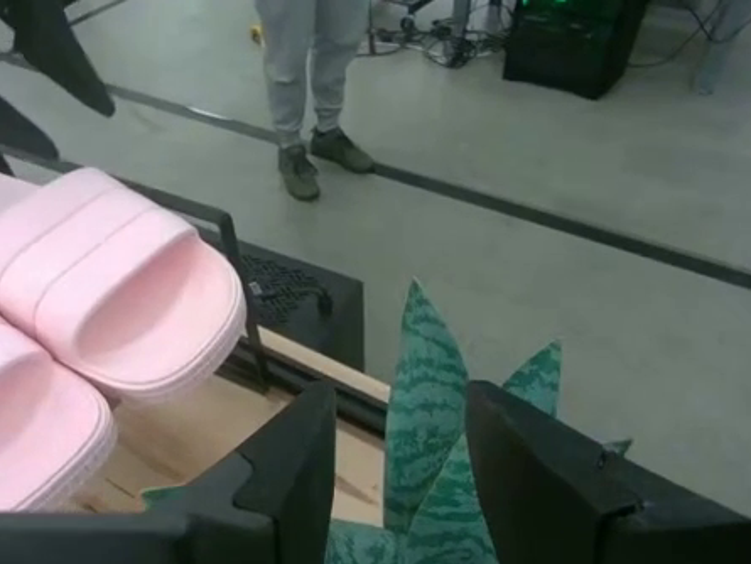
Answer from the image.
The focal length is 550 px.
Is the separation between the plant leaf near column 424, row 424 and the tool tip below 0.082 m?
No.
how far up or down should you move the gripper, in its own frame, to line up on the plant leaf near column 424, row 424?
0.068 m down.
